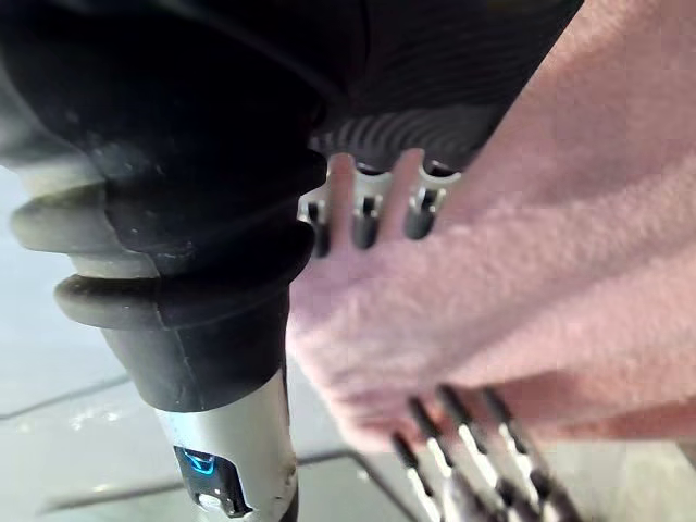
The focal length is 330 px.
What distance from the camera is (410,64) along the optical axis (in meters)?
0.062

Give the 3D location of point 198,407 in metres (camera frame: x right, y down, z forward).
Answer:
(-0.033, 0.031, 0.077)

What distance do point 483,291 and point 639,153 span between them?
93 millimetres

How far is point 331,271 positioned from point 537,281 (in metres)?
0.115

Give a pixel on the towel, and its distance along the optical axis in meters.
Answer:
[544, 273], 0.179 meters

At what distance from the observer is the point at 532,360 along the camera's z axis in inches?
8.44

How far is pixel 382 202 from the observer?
0.521 ft

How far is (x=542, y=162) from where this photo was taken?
154 millimetres

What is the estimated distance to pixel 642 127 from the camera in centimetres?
13.9

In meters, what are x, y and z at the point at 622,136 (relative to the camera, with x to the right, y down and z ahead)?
(0.123, -0.060, 0.142)

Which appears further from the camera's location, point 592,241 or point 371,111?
point 592,241

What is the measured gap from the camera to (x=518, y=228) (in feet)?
0.555

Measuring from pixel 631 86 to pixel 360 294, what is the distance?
0.153 metres

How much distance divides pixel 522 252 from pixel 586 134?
60mm

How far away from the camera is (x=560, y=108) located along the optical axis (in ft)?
0.462

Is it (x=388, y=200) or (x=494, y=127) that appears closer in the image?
(x=494, y=127)

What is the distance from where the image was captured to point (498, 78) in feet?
0.225
